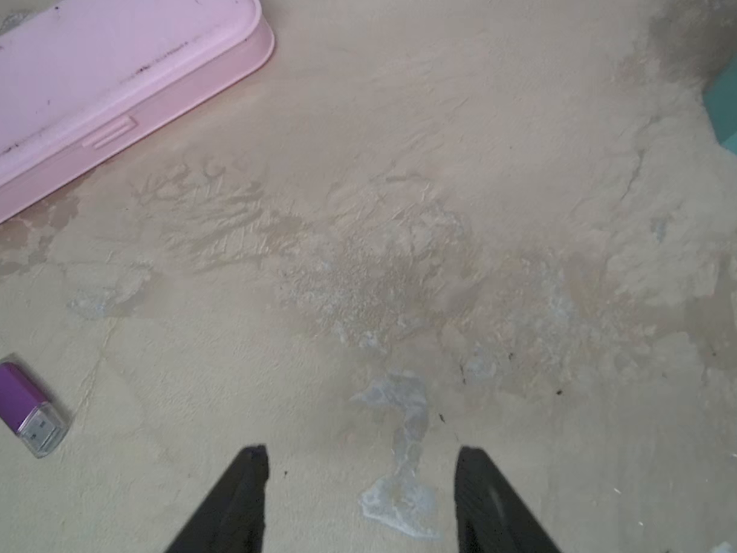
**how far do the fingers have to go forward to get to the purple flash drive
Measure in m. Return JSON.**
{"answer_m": 0.080}

